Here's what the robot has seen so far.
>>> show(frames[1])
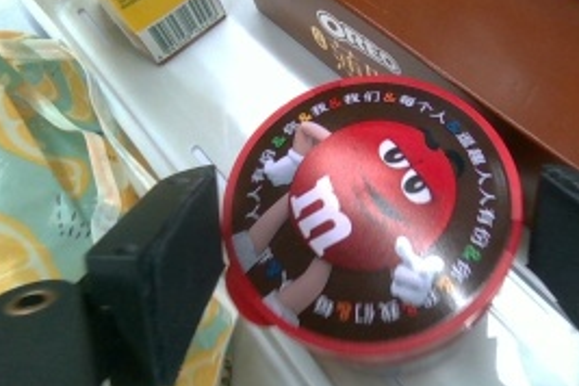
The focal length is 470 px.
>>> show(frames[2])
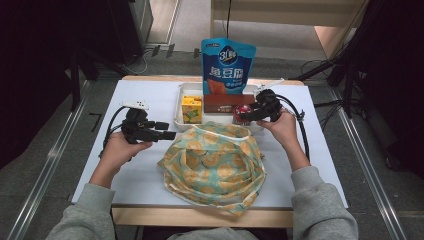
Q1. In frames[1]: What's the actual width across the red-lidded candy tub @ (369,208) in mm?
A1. 59

